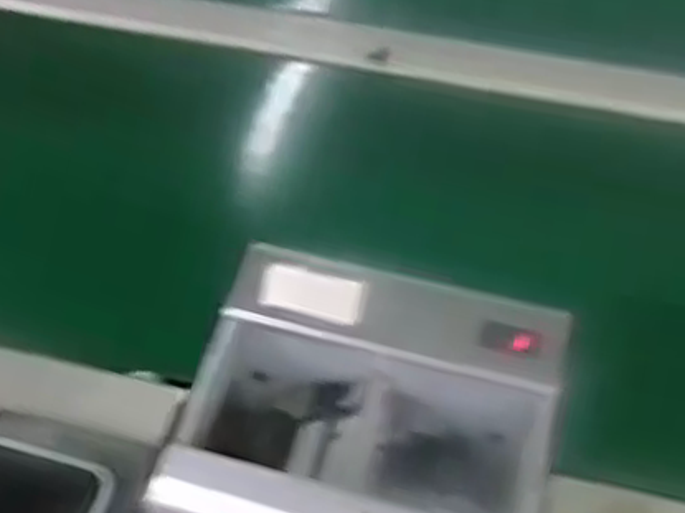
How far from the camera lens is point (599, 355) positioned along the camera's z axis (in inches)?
25.94

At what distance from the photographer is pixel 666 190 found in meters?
0.650

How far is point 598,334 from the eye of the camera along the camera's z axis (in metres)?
0.659

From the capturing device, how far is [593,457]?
25.67 inches

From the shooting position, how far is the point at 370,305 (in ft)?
1.327

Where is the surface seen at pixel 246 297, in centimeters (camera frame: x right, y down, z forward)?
(-3.6, 1.6, 40.5)

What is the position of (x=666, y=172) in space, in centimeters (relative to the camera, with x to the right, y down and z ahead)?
(17.8, -4.6, 64.9)

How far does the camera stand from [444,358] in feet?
1.316

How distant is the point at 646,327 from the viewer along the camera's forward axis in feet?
2.147

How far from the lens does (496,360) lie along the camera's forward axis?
15.65 inches

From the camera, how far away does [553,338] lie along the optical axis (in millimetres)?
400

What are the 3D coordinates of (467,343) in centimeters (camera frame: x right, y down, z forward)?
(4.3, 3.2, 40.0)
